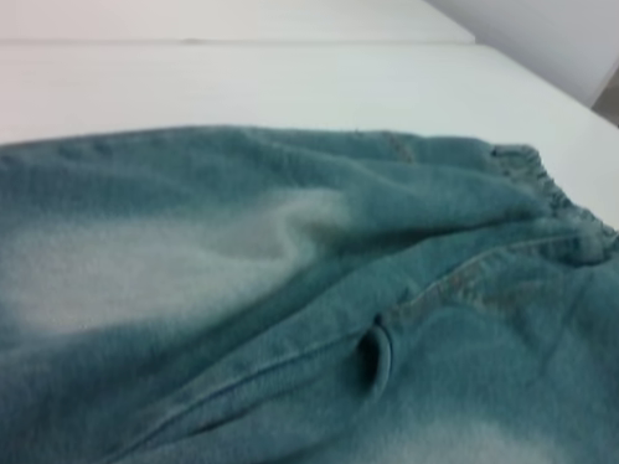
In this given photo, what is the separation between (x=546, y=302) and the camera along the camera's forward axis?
1.394ft

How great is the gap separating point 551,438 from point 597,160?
0.440m

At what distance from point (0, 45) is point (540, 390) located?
353 mm

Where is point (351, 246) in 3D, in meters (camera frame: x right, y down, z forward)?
(0.022, 0.007, 0.390)

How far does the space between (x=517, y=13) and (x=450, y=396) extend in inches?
28.19

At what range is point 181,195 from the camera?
0.385m

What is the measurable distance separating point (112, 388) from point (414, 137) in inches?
12.88

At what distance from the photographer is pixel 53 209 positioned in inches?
13.43

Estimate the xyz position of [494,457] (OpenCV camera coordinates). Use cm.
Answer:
(7.9, 9.7, 32.1)

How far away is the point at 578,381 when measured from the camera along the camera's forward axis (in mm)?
387

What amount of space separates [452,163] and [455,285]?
13.2cm

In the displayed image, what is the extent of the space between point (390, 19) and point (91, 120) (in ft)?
1.623

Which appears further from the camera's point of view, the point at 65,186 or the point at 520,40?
the point at 520,40

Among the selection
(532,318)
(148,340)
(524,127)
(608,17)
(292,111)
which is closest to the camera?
(148,340)

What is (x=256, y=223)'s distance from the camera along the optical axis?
37.3cm

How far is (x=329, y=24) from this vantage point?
2.404 ft

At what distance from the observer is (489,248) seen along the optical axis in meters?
0.440

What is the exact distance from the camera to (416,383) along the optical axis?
337 mm

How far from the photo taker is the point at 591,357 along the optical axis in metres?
0.403

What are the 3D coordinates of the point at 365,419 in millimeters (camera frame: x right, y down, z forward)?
(23, 77, 307)

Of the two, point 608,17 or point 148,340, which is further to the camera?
point 608,17

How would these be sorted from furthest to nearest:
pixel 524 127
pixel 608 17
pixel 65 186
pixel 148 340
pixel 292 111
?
pixel 608 17 > pixel 524 127 > pixel 292 111 > pixel 65 186 > pixel 148 340

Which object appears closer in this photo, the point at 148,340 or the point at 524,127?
the point at 148,340
